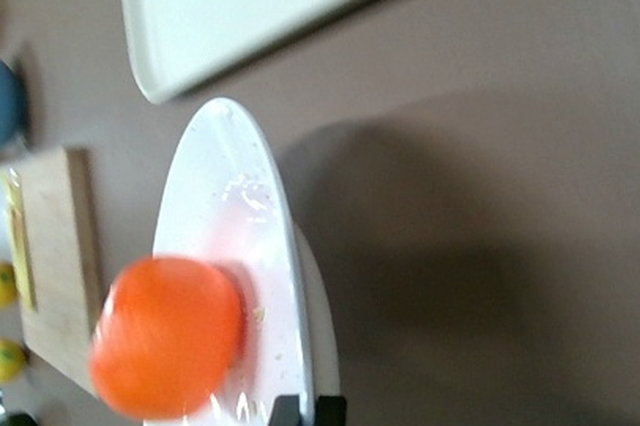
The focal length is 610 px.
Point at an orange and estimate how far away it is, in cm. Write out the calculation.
Pixel: (166, 335)
Edge pixels: (143, 420), (197, 260)
Size in the image = √((197 - 143)² + (420 - 260)²) = 169 px
Real size ≈ 6.6 cm
Depth = focal length × real size / size in the image = 610 × 6.6 / 169 = 23.8 cm
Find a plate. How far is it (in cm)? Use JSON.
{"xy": [202, 171], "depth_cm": 25.8}
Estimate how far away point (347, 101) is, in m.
0.264
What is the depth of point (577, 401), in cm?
19.3
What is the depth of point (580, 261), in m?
0.187
